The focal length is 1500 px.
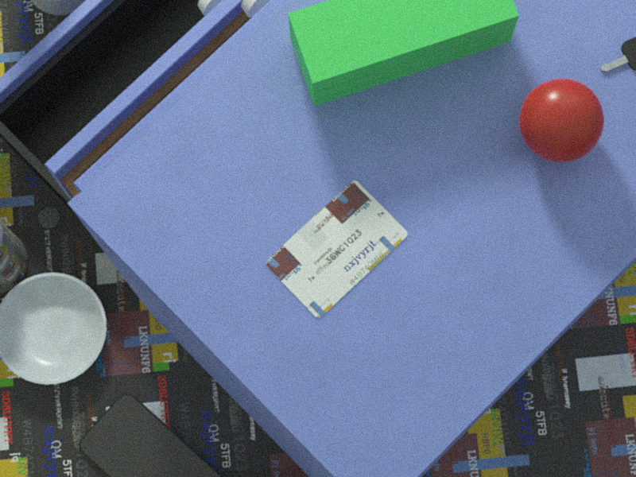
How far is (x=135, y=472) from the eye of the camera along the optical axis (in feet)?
4.758

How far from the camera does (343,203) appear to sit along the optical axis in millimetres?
1031

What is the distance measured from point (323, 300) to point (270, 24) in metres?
0.202

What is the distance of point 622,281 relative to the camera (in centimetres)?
149.1

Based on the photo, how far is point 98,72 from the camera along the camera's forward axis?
1535 millimetres

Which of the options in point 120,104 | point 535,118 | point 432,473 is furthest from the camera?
point 432,473

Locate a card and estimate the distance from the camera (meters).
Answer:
[336,249], 1.024 meters

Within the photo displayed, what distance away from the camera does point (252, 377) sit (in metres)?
1.006

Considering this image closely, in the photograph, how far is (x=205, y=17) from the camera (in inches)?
47.05

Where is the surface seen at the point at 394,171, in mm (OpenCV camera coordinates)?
(53, -47, 1036)

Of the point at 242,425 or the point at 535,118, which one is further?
the point at 242,425

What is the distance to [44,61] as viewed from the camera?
144.8cm

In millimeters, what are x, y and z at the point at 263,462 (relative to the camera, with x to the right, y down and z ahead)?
(-53, 218, 1459)

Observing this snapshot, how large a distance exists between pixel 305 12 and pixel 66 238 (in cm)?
57.9

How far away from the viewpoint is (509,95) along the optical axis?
104.6cm

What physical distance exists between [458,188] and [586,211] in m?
0.089

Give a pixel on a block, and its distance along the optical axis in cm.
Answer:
(390, 39), 100.3 cm

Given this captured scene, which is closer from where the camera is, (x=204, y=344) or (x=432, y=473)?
(x=204, y=344)

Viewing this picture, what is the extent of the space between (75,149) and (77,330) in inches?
13.95
